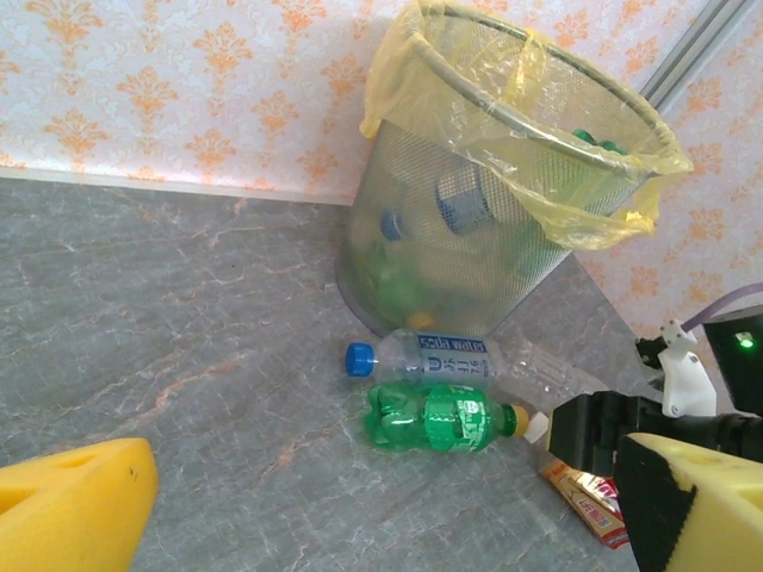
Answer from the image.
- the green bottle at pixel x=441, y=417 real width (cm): 6
